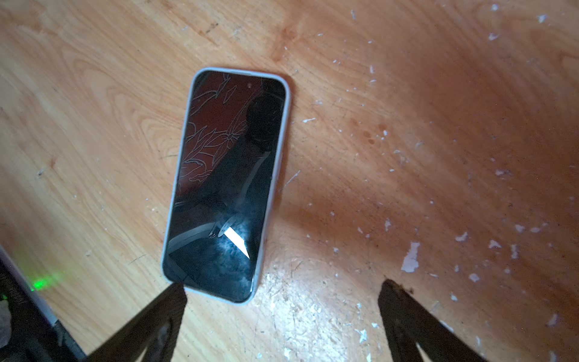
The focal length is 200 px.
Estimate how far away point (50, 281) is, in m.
0.176
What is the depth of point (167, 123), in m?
0.162
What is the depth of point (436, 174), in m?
0.132
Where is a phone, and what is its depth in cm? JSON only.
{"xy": [238, 104], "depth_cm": 14.2}
